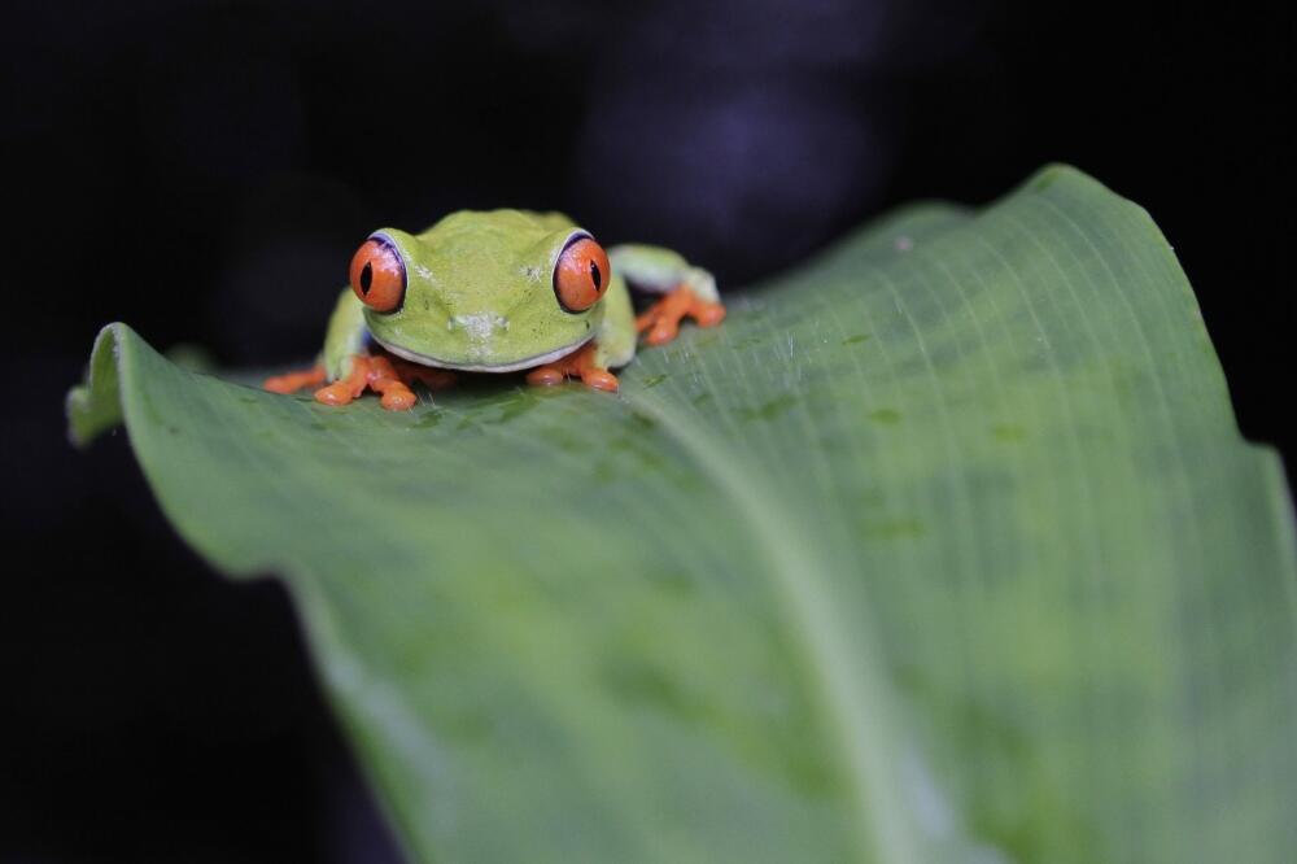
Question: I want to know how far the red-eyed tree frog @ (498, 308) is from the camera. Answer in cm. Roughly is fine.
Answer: 14 centimeters

